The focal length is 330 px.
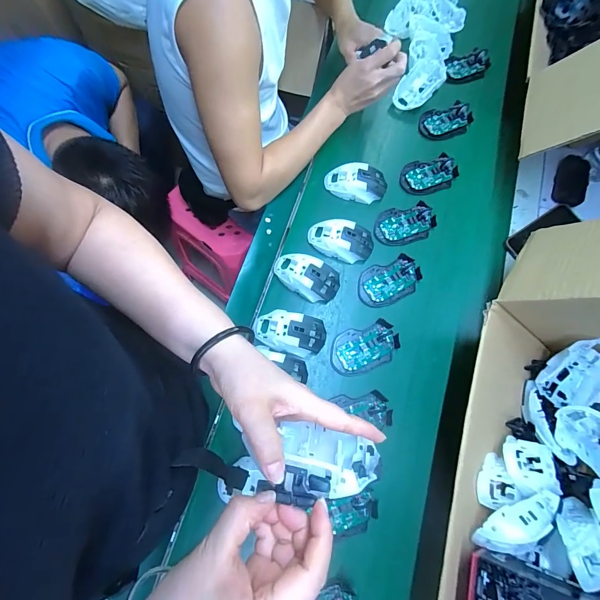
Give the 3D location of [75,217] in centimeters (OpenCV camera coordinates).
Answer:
(-18.7, -6.9, 27.2)

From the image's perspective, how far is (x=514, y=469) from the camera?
0.404 metres

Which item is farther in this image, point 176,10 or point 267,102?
point 267,102

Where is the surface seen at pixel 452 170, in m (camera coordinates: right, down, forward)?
(0.300, -0.255, 0.643)

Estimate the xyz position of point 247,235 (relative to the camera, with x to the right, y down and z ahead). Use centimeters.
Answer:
(-14.4, -17.8, 90.6)

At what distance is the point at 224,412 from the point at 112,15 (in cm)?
107.1

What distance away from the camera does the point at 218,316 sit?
0.283m

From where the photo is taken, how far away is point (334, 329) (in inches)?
21.76

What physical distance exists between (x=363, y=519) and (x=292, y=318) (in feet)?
1.007

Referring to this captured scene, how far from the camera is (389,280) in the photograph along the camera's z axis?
575mm

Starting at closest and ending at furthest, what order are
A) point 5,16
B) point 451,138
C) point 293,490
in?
point 293,490
point 451,138
point 5,16

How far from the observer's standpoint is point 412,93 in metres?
0.690

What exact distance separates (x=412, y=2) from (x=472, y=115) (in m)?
0.312

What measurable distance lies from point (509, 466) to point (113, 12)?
1310 mm

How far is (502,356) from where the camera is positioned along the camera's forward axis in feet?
1.626

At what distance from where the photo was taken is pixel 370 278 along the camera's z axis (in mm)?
578

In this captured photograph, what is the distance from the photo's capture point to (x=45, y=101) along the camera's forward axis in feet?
2.234

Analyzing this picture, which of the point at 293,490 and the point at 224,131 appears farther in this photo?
the point at 224,131

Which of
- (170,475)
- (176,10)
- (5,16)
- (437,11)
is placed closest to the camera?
(170,475)

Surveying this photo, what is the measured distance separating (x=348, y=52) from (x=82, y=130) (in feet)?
1.920

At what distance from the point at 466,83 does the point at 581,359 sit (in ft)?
2.020

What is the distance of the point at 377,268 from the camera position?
1.906 feet

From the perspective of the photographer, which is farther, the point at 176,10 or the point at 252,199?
the point at 252,199
